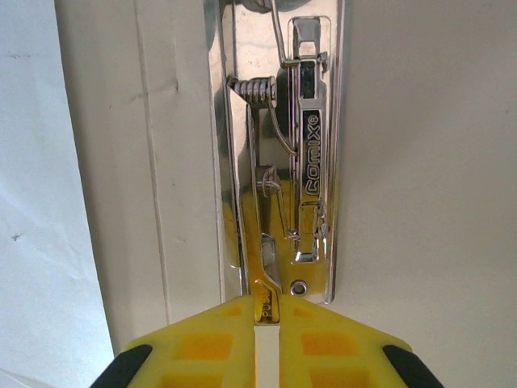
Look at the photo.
How far is the metal clip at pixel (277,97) displaced vertically from the end effector's aim, in the end effector frame?
5.9 cm up.
The metal clip — how far ahead of the fingertips along the approach axis?
1.4 cm.
